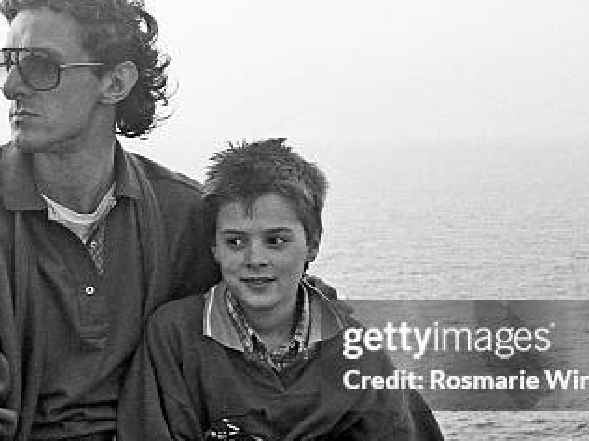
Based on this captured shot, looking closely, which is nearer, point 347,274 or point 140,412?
point 140,412

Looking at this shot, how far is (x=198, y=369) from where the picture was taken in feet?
8.13

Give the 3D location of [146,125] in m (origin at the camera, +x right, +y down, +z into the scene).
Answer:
(-0.28, -0.18, 2.77)

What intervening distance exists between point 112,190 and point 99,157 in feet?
0.21

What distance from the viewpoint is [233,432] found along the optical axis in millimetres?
2464

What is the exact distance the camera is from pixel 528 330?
4.05 metres

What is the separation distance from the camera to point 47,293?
8.20 ft

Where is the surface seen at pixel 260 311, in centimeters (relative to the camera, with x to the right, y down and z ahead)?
(-6, 15, 251)

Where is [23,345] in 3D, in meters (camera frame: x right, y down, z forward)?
(-0.46, 0.21, 2.49)

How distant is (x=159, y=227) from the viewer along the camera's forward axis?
2634 millimetres

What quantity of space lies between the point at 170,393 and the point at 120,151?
477 mm

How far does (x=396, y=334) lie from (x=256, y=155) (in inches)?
25.3

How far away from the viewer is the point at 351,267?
5873 millimetres

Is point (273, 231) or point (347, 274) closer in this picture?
point (273, 231)

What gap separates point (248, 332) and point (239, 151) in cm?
32

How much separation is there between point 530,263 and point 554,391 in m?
3.85

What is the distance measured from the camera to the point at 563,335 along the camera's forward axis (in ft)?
13.3

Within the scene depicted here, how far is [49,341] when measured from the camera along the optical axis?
2.50 meters

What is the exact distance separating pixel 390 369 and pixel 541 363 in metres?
1.56

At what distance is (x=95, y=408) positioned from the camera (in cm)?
251
